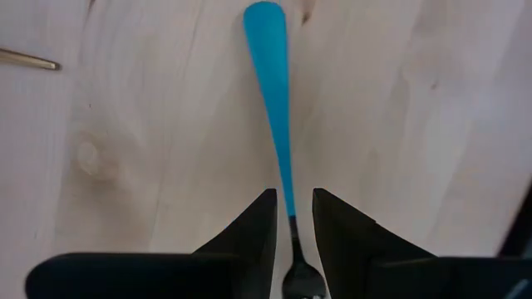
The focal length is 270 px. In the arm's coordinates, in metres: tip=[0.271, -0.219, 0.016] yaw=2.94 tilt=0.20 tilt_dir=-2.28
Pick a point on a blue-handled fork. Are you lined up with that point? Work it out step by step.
Blue-handled fork: at (274, 99)
Where the gripper would land: (286, 186)
Error right in the image: about -0.005 m
Error up in the image: about 0.040 m
Image right, in the arm's axes = (cos(yaw), sin(yaw)) = (cos(2.94), sin(2.94)) = (-0.980, 0.200)
Image up, in the arm's axes = (-sin(yaw), cos(yaw)) = (-0.200, -0.980)
Move = error right * image right + error up * image up = -0.005 * (-0.980, 0.200) + 0.040 * (-0.200, -0.980) = (-0.003, -0.040) m
New position = tip + move = (0.271, -0.219) + (-0.003, -0.040) = (0.268, -0.259) m
Distance to move = sqrt((-0.003)^2 + (-0.040)^2) = 0.040 m
Lined up (within 0.02 m)? 0.040 >= 0.02, so no
